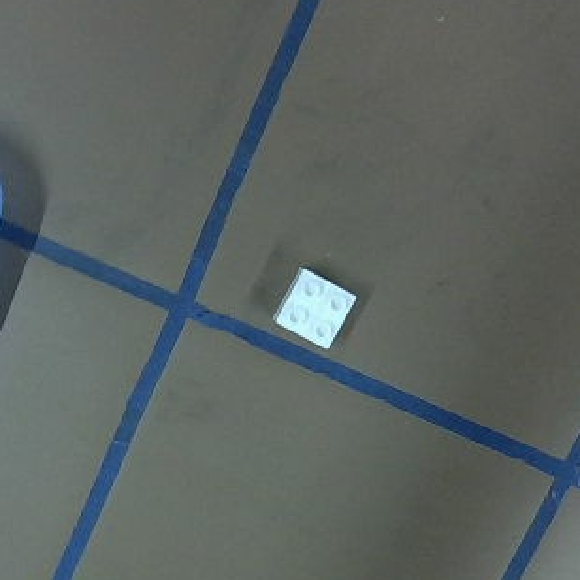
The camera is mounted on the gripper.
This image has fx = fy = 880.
the white block @ x=315, y=306 depth value: 45.5 cm.
width across the white block @ x=315, y=306: 3.3 cm.
